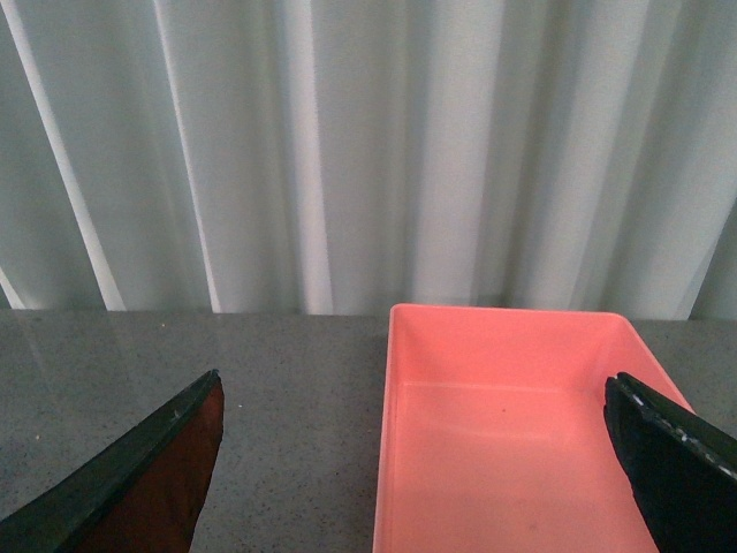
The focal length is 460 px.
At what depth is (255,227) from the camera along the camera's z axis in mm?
624

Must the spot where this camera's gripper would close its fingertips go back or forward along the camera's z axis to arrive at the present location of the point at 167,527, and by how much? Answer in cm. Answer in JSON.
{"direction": "back", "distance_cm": 2.2}

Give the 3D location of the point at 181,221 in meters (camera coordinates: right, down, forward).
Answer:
(-0.261, -0.084, 0.635)

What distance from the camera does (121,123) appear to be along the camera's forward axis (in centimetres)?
55.7

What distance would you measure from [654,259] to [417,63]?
401mm

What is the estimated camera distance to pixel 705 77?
499 millimetres

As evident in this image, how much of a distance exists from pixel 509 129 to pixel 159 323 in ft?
1.727

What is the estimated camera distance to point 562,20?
0.480m

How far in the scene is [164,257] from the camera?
0.661m

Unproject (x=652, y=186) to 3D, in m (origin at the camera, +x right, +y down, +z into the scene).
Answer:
(0.359, -0.122, 0.576)

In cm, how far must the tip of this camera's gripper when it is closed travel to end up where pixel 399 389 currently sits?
42.1

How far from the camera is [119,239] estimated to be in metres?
0.621

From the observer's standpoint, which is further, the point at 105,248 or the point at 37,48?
the point at 105,248

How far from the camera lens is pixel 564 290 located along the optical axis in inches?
24.01

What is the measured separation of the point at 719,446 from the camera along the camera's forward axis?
7.3 cm

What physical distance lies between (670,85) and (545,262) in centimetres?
24.2

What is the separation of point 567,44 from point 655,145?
0.581 ft

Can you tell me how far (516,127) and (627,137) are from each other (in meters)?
0.127

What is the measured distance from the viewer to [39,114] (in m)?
0.541

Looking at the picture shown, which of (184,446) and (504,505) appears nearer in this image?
(184,446)

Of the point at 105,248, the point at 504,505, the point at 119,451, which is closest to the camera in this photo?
the point at 119,451

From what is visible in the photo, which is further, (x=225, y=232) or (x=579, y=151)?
(x=225, y=232)

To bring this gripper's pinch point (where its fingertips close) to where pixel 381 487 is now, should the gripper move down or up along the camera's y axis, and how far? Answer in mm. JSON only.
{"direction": "down", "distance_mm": 101}

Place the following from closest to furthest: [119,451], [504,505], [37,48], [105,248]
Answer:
[119,451], [504,505], [37,48], [105,248]

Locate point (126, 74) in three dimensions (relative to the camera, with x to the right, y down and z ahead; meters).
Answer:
(-0.286, -0.245, 0.534)

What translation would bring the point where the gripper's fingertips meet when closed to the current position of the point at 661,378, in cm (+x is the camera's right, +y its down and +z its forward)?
(24.4, 6.0, 29.0)

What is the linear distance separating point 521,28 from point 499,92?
6.7cm
